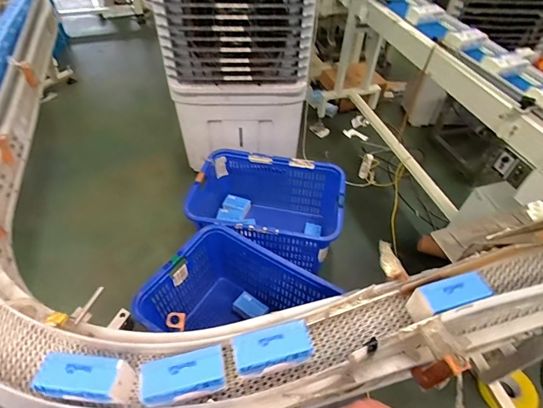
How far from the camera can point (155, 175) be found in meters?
2.138

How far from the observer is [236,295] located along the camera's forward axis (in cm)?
153.7

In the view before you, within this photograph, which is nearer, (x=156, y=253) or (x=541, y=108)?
(x=541, y=108)

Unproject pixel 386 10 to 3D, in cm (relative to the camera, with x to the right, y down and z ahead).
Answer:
(55.9, -94.3, 164.5)

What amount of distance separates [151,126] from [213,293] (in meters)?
1.205

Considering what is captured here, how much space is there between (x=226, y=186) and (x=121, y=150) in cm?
89.4

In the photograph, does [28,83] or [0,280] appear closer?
[0,280]

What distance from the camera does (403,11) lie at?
62.19 inches

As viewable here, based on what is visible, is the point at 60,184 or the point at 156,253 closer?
the point at 156,253

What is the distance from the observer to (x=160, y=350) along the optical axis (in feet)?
2.249

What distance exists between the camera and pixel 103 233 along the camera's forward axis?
207.4 centimetres

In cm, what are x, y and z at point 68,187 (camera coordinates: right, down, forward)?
(-134.2, -10.8, 223.1)

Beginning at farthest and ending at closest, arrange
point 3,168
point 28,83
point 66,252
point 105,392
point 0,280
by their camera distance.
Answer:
1. point 66,252
2. point 28,83
3. point 3,168
4. point 0,280
5. point 105,392

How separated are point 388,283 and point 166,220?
166.5 cm

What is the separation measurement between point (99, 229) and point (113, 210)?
0.148 m

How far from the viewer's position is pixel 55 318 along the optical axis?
2.180 ft

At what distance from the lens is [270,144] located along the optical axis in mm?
1850

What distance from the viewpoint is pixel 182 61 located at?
1528 mm

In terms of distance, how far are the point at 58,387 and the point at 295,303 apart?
0.967 metres

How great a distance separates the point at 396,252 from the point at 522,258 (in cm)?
89.7

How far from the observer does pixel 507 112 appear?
112.1cm

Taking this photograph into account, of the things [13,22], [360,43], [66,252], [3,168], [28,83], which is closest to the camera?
[3,168]

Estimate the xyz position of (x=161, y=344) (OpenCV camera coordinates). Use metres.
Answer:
(-0.225, 0.286, 0.688)
